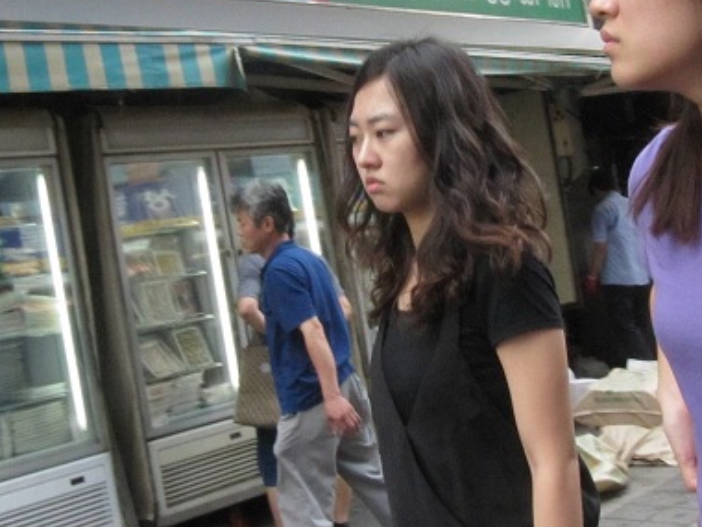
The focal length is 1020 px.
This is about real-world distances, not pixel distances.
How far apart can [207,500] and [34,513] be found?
1.00m

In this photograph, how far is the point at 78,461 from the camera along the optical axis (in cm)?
547

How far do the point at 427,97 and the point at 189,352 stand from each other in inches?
175

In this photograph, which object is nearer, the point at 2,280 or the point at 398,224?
the point at 398,224

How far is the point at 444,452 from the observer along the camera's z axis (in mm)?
1977

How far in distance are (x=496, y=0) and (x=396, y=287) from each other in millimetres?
6519

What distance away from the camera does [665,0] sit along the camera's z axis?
49.9 inches

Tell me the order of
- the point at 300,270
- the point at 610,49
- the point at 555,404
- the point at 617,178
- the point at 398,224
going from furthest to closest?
the point at 617,178 → the point at 300,270 → the point at 398,224 → the point at 555,404 → the point at 610,49

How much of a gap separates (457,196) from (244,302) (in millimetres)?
3356

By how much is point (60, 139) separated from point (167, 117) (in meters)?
0.66

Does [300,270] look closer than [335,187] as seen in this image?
Yes

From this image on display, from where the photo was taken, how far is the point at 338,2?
7065 millimetres

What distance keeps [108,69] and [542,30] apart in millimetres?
4928

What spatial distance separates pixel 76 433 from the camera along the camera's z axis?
566 centimetres

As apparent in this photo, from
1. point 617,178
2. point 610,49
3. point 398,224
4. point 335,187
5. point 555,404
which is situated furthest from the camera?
point 617,178

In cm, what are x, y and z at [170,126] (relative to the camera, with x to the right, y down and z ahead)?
(-105, -80, 601)

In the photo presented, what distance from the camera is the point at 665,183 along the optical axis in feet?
4.70

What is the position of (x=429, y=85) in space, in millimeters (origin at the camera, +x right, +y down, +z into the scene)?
(167, -378, 2148)

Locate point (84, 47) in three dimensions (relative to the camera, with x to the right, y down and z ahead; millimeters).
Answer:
(-1233, -1002, 4749)

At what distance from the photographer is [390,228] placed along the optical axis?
2.34 metres

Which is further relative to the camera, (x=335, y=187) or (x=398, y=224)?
(x=335, y=187)

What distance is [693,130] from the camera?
4.71ft

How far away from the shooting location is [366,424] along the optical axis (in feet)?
15.3
